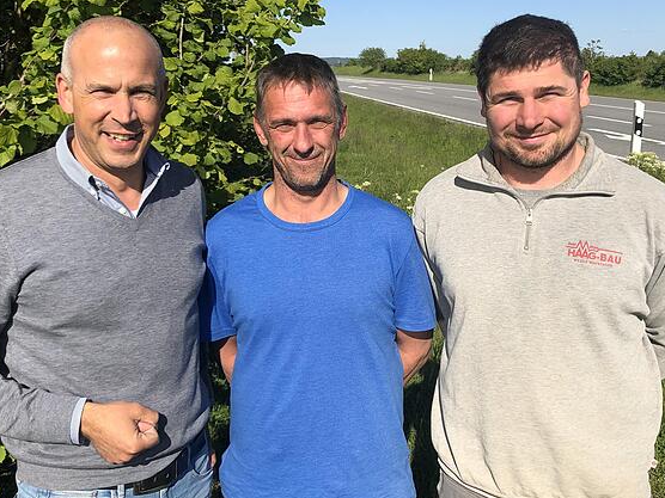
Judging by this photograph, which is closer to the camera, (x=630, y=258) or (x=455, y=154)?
(x=630, y=258)

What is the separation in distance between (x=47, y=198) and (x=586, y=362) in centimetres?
162

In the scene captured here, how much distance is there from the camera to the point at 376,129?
1866 centimetres

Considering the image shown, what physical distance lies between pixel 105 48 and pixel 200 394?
1.07 m

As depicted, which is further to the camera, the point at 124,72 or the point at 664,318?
the point at 664,318

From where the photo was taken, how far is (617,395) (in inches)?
82.2

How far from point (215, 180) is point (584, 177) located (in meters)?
1.57

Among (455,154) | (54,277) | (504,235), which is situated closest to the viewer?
(54,277)

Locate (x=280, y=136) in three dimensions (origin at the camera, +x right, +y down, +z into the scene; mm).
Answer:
(-166, -360, 2198)

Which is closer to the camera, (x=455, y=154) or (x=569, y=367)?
(x=569, y=367)

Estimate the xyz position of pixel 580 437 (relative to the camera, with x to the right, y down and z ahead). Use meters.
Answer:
(0.76, 0.58, 2.09)

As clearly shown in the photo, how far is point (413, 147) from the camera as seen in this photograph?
15.0m

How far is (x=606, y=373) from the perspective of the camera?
208cm

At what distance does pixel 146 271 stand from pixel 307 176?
1.92ft

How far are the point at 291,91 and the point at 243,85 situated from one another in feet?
2.38

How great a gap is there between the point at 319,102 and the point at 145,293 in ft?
2.63

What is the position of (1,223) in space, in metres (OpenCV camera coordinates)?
(-0.83, -0.06, 1.74)

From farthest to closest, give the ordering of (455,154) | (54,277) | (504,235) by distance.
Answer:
1. (455,154)
2. (504,235)
3. (54,277)

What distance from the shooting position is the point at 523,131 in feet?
7.00

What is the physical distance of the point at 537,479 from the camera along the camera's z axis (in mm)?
2124

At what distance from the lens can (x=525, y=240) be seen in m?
2.13

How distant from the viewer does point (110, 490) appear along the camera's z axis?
1.95 meters

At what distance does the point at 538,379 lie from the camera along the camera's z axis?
2.09 metres
